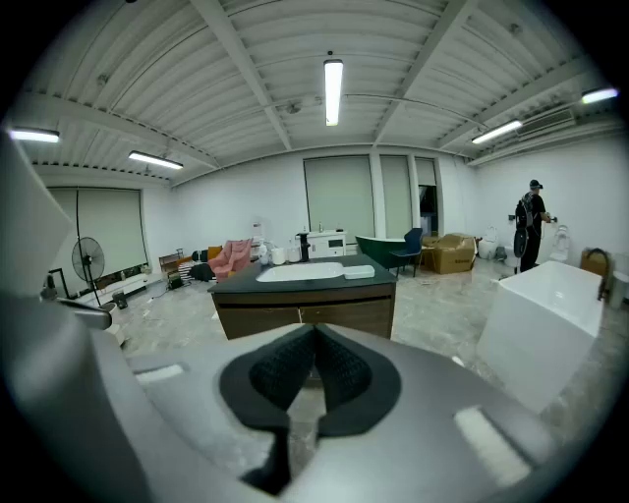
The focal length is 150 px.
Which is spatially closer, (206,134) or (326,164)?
(206,134)

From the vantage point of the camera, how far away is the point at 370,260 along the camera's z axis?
31.89 inches

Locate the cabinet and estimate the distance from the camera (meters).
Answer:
(305,301), 0.548 meters

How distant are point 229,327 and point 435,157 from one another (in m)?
5.108

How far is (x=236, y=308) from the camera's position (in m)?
0.576

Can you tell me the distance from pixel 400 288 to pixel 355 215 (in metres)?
2.060

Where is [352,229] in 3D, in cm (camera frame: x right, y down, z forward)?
(87.6, -53.8, 349.1)

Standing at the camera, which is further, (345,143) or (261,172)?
(261,172)

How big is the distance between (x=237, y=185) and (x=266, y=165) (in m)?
0.888

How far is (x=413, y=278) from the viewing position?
7.169 feet

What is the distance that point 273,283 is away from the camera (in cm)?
61.9

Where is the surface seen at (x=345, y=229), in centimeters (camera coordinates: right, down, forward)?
(70.9, -53.7, 349.8)

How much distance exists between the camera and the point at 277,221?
133.67 inches

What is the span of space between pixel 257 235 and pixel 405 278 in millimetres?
3130

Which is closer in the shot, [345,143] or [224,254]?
[224,254]

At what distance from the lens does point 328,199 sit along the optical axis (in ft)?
11.181

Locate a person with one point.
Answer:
(531, 236)

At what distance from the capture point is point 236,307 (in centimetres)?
57.9

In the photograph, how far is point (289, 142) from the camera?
2.706 metres
